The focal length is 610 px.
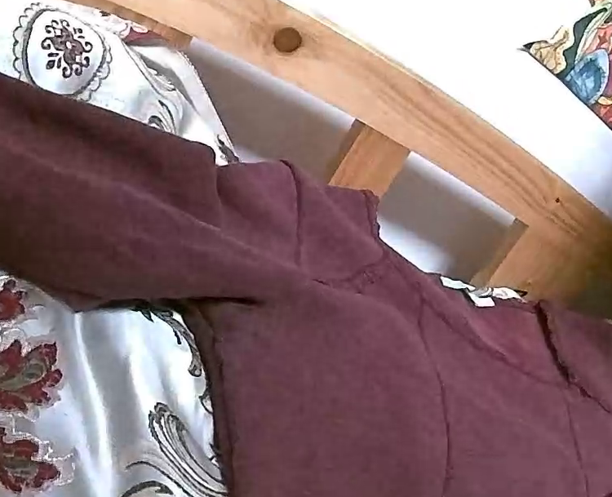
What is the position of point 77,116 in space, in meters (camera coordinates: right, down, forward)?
(-0.102, -0.063, 0.260)

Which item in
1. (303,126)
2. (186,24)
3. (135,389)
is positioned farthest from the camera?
(303,126)

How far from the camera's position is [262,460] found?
244 millimetres

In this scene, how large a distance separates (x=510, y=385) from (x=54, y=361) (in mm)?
304

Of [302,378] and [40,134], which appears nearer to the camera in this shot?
[40,134]

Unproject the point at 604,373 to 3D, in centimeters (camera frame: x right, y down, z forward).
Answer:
(25.7, 9.7, 47.2)

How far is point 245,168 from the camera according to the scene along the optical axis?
0.386 metres

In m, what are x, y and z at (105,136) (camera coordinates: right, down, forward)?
(-0.092, -0.055, 0.271)

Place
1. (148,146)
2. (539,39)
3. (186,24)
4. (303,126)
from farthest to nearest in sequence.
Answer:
(539,39)
(303,126)
(186,24)
(148,146)

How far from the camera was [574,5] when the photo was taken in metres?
0.523

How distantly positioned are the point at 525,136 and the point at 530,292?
0.153 m

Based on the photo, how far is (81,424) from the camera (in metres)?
0.210

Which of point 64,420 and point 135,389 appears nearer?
point 64,420

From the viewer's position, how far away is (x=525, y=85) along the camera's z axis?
1.790 ft

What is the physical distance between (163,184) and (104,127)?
4.3cm

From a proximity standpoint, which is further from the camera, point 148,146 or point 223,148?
point 223,148

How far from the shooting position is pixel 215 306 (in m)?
0.308

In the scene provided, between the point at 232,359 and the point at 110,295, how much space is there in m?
0.067

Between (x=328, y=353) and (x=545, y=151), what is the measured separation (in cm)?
38.3

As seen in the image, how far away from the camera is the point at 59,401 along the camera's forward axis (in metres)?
0.209

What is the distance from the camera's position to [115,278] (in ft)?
0.835

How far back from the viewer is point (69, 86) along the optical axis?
0.296 metres

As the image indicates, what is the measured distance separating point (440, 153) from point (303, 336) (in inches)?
8.81
